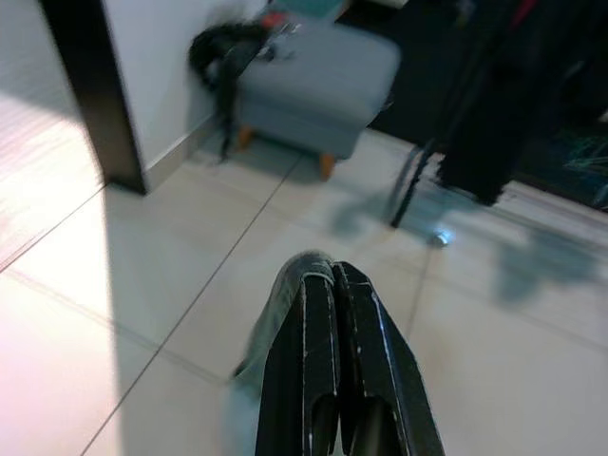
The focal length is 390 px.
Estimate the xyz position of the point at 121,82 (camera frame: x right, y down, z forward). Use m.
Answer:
(-0.426, -0.333, 0.883)

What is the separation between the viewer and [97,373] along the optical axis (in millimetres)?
819

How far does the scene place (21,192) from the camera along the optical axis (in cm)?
102.4

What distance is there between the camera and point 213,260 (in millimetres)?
1023

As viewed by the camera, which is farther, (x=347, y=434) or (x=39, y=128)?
(x=39, y=128)

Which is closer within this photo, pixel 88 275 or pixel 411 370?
pixel 411 370

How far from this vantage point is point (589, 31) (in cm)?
82.6

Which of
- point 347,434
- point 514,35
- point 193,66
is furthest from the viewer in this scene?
point 193,66

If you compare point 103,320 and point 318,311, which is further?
point 103,320

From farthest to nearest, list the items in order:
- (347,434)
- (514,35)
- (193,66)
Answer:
1. (193,66)
2. (514,35)
3. (347,434)

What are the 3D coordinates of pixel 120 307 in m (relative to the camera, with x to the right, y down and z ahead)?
(-0.438, 0.190, 0.904)

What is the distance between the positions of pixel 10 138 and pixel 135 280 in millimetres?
612

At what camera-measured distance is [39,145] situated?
3.702 feet

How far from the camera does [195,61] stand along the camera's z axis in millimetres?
1073

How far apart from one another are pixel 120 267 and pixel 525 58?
3.450ft

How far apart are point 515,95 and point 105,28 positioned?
0.911m

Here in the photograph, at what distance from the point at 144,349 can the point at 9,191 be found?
23.03 inches

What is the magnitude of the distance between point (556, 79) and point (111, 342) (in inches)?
45.29

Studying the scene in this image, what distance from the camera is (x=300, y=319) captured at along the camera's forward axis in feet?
0.252

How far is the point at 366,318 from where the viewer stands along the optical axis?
7.7 cm

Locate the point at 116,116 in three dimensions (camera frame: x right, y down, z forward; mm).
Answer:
(-462, -268, 933)

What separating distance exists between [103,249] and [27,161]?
0.378 metres

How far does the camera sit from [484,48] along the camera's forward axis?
0.885m
